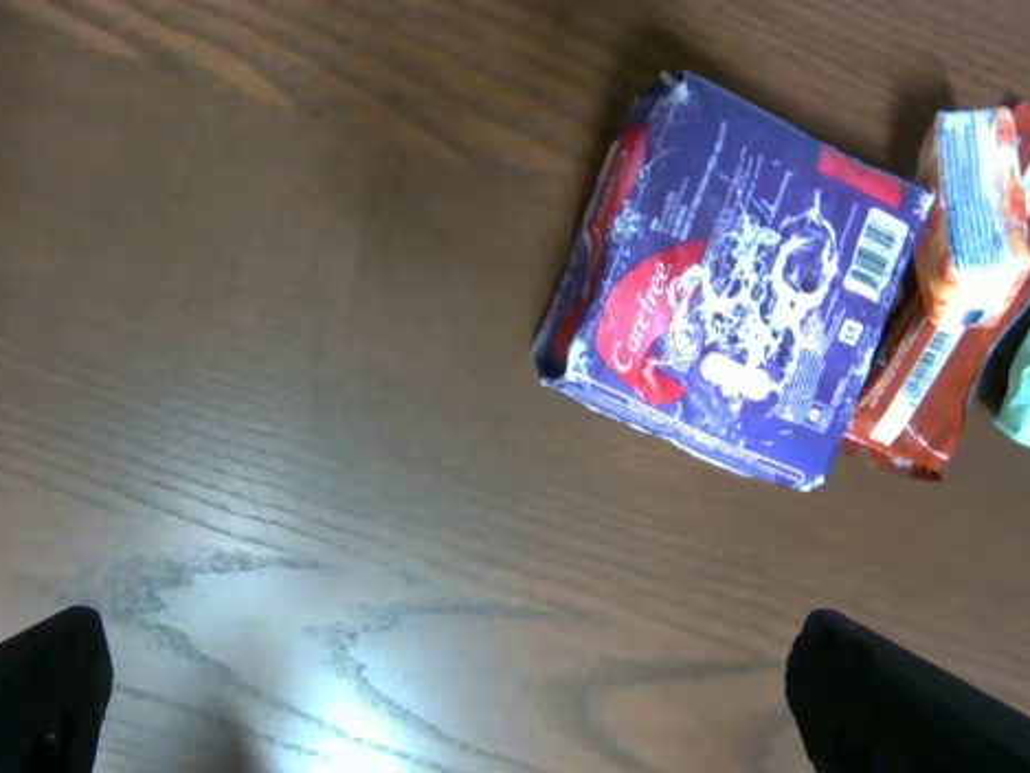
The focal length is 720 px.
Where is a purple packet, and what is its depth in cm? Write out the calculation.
Pixel: (712, 328)
Edges: (668, 441), (792, 126)
Size in pixels = √((792 - 668)² + (441 - 126)²) = 339 px
Physical size ≈ 12.5 cm
Depth = focal length · physical size / size in pixels = 720 · 12.5 / 339 = 26.5 cm
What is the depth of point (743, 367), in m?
0.262
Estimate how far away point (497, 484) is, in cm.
31.7
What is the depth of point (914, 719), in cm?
6.9
